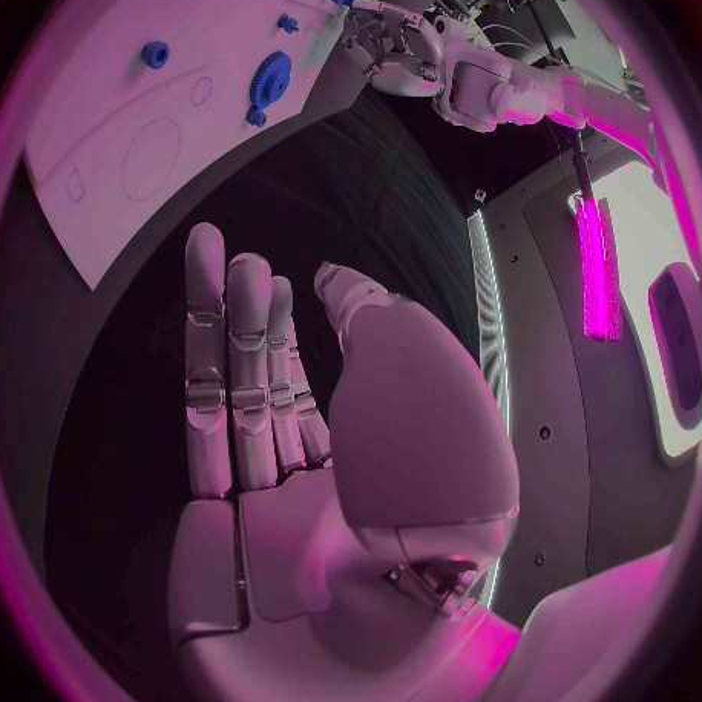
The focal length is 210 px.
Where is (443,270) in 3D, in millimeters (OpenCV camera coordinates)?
(675, -464, 1375)

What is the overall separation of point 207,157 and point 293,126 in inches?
9.93

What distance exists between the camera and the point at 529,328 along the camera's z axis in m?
1.253

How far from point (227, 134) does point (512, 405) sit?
5.564 feet

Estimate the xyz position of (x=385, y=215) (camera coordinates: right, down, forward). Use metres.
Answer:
(0.191, -0.590, 1.026)

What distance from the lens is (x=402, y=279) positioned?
99.9 centimetres

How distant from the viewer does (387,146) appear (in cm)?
132.2

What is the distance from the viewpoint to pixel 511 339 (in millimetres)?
1370

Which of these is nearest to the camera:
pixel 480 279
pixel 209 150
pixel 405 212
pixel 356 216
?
pixel 209 150

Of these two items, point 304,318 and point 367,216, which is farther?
point 367,216

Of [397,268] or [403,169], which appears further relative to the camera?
[403,169]

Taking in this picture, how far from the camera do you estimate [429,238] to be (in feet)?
4.445

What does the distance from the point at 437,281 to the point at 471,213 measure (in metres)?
2.100

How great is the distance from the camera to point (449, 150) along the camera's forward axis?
201.9cm

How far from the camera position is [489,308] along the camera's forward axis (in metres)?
1.599

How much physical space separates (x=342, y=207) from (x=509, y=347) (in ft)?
4.846

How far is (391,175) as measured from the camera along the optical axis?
1.219 meters

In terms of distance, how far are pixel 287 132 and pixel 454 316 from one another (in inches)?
52.17

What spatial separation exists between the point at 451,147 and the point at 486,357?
2.221 meters

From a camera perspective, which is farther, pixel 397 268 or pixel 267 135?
pixel 397 268

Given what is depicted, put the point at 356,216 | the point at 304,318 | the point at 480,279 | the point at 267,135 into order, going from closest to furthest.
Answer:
the point at 267,135 → the point at 304,318 → the point at 356,216 → the point at 480,279

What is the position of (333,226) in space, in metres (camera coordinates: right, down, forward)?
(-0.067, -0.390, 0.749)

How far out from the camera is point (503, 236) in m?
1.829
